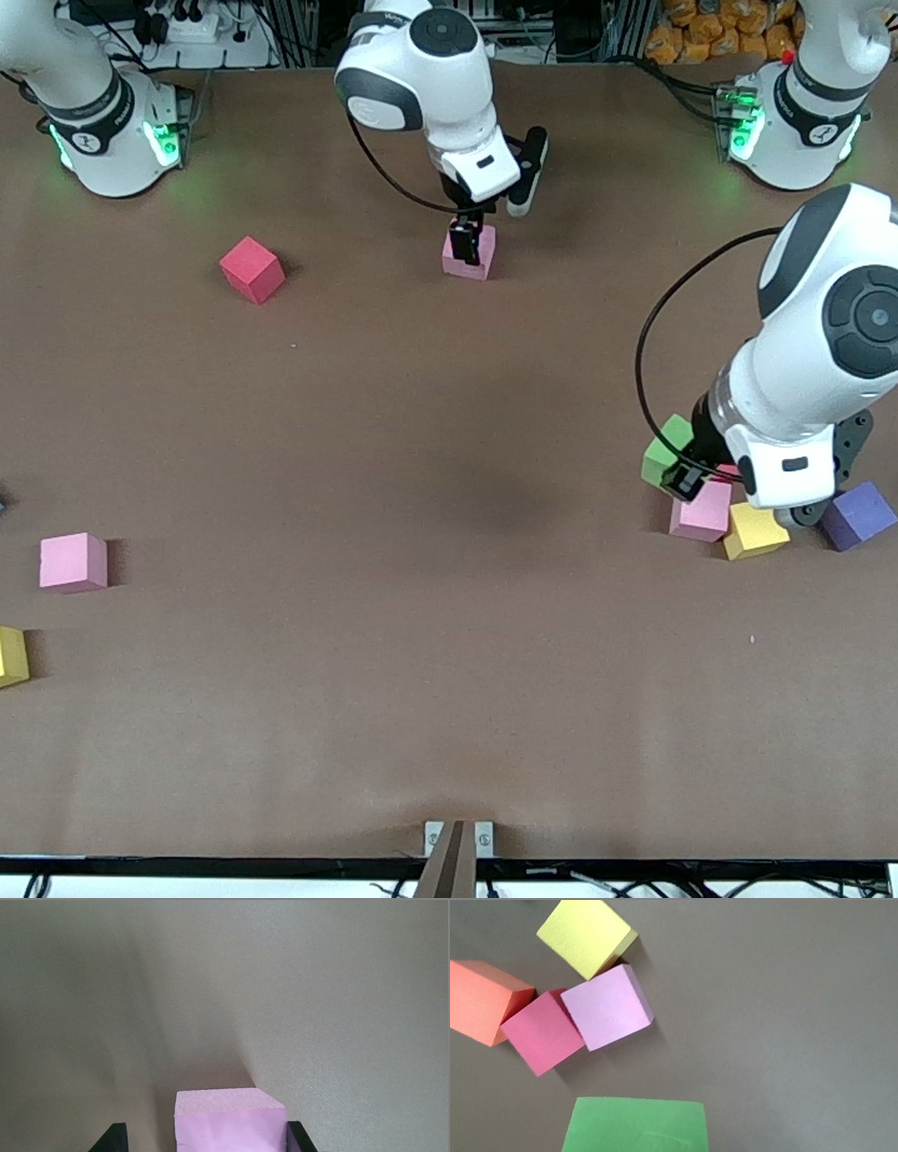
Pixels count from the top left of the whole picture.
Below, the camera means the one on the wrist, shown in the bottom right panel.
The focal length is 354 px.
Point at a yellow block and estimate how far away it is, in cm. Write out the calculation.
Pixel: (586, 928)
Edges: (562, 957), (608, 906)
Apparent size = √((608 - 562)² + (957 - 906)²) = 69 px
Physical size ≈ 5.9 cm
Distance = focal length · physical size / apparent size = 354 · 5.9 / 69 = 30.3 cm
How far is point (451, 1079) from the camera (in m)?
0.41
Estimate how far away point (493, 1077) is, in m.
0.41
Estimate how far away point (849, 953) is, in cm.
35.6
